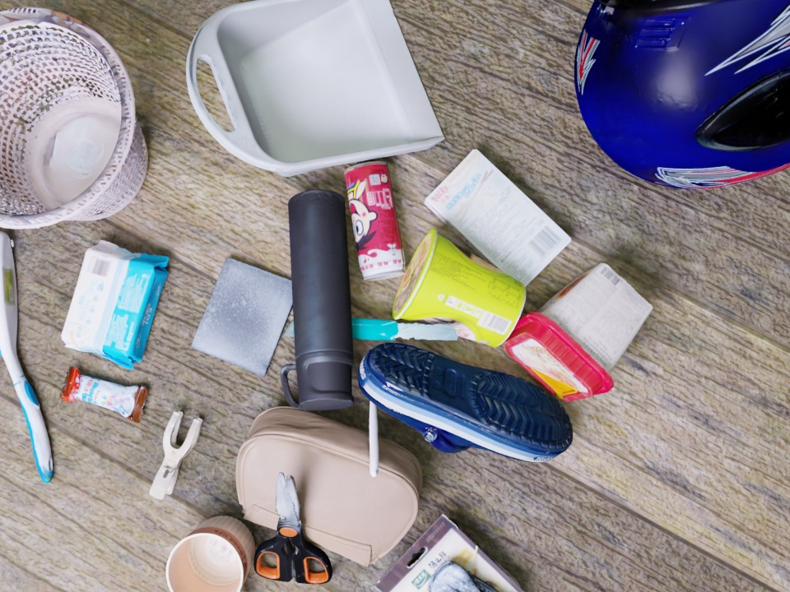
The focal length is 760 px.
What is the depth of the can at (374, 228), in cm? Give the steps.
Edges: (363, 162), (385, 279)
Physical span across the line of sight: about 14.0 cm
Apparent span = sqrt((385 - 363)^2 + (279 - 162)^2) = 119 px
Depth = focal length * physical span / apparent span = 760 * 14.0 / 119 = 89.4 cm
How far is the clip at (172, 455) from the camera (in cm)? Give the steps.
Edges: (182, 413), (154, 498)
Physical span across the line of sight: about 10.6 cm
Apparent span = sqrt((182 - 154)^2 + (498 - 413)^2) = 89 px
Depth = focal length * physical span / apparent span = 760 * 10.6 / 89 = 90.5 cm
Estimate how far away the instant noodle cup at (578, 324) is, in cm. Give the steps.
Edges: (631, 285), (540, 383)
Physical span across the line of sight: about 14.9 cm
Apparent span = sqrt((631 - 540)^2 + (383 - 285)^2) = 134 px
Depth = focal length * physical span / apparent span = 760 * 14.9 / 134 = 84.5 cm
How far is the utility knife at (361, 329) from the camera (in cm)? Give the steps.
Edges: (286, 329), (456, 329)
Physical span across the line of sight: about 19.1 cm
Apparent span = 456 - 286 = 170 px
Depth = focal length * physical span / apparent span = 760 * 19.1 / 170 = 85.4 cm
